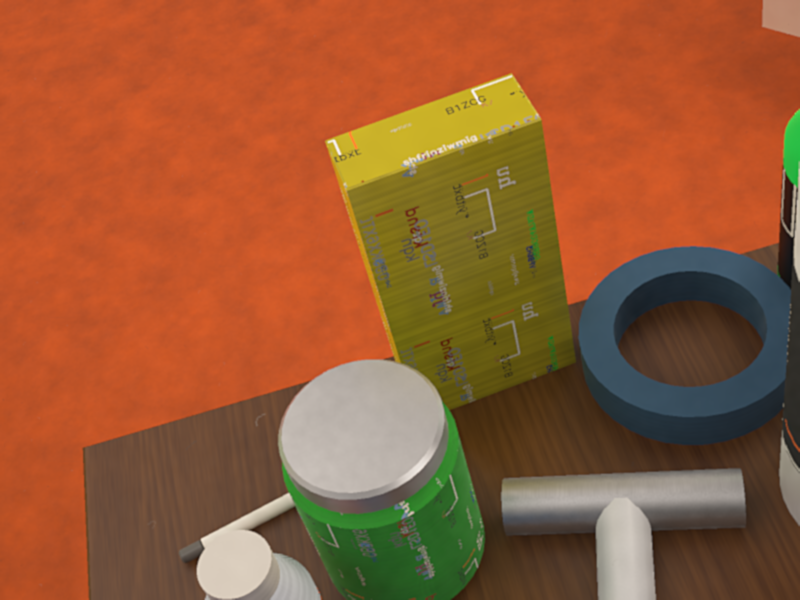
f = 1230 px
Q: Where along the depth axis is point (x=317, y=515), counting from the camera?
A) 28.2 cm
B) 51.6 cm
C) 15.4 cm
A: B)
Q: What distance separates point (x=377, y=231) from the box at (x=461, y=239)?
A) 2.0 cm
B) 4.3 cm
C) 1.0 cm
D) 0.5 cm
A: B)
Q: Find the distance between the jar at (x=382, y=483) and the camera.
A) 23.0 cm
B) 10.7 cm
C) 49.7 cm
D) 107.4 cm
A: C)
Q: Under 80 cm from the camera, the hammer at (x=624, y=516)?
A) No
B) Yes
A: B)
Q: depth of the box at (x=461, y=239)
A) 38.5 cm
B) 81.5 cm
C) 56.0 cm
A: C)
Q: Between point (x=377, y=231) and point (x=737, y=369), which is at greater depth?
A) point (x=377, y=231)
B) point (x=737, y=369)
A: B)
Q: Hey, which is nearer the camera, point (x=730, y=277) or point (x=365, y=45)?
A) point (x=730, y=277)
B) point (x=365, y=45)
A: A)
Q: Roughly how far is the jar at (x=382, y=483) from point (x=317, y=515) in the actual scene?
A) 0.4 cm
B) 3.7 cm
C) 0.8 cm
D) 1.8 cm
A: B)
